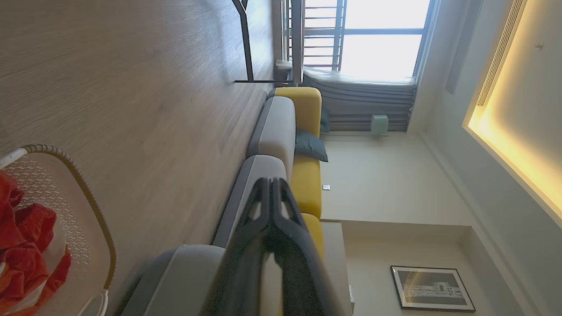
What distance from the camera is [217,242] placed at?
1358mm

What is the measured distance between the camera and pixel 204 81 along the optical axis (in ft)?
4.122

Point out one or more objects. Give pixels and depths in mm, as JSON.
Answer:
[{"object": "basket", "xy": [84, 219], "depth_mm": 447}]

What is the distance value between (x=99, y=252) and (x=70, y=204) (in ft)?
0.348

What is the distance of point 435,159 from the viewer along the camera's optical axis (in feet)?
10.965

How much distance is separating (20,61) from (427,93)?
3.858 meters

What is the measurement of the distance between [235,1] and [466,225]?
2734 mm

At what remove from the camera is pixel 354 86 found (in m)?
3.631

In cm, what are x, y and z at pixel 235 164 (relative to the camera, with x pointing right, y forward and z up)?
(-32.0, 182.0, -4.2)

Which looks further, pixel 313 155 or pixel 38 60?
pixel 313 155

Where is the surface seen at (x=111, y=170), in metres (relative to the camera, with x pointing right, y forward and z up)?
(-0.443, 0.675, -0.031)

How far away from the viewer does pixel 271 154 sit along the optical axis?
2.096 metres

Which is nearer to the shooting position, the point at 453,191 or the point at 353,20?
the point at 453,191

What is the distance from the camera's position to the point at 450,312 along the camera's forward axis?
2181 millimetres

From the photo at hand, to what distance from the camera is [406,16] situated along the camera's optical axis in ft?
10.597

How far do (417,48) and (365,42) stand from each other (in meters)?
0.678

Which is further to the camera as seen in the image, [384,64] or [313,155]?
[384,64]

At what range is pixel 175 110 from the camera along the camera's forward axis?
1002 millimetres
